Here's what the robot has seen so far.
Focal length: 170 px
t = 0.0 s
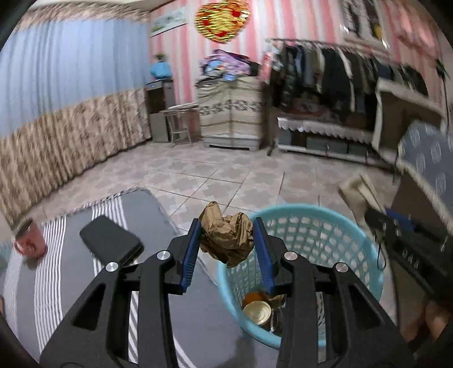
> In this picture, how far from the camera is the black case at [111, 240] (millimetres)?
240 mm
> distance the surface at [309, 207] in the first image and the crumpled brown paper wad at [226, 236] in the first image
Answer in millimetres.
236 mm
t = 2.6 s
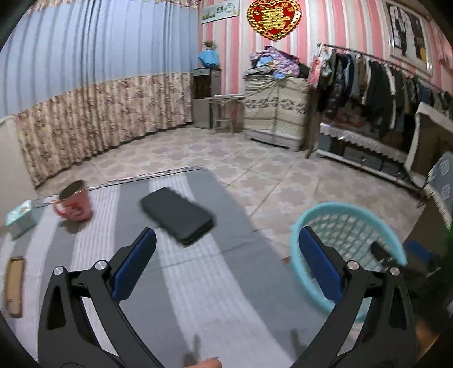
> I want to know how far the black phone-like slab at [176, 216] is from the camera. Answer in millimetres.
290 mm
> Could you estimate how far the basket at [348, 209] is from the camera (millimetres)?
297 mm
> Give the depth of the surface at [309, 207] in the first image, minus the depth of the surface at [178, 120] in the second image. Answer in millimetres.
-2436 mm
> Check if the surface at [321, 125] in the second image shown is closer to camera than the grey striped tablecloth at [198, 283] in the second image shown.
No
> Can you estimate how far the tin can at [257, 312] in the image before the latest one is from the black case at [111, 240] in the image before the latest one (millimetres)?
309 mm
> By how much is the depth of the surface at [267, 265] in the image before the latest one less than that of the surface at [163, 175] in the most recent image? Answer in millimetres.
364 mm
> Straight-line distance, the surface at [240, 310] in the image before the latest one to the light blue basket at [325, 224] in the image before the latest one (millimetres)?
220 mm
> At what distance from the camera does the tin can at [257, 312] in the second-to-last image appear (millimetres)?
276 mm
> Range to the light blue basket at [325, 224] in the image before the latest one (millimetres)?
277 mm
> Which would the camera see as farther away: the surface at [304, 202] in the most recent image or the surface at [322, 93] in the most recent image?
The surface at [322, 93] in the most recent image
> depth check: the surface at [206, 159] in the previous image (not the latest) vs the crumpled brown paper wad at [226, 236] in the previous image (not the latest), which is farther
The surface at [206, 159] in the previous image (not the latest)
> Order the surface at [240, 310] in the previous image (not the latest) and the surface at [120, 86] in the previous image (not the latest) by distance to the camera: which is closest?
The surface at [240, 310] in the previous image (not the latest)
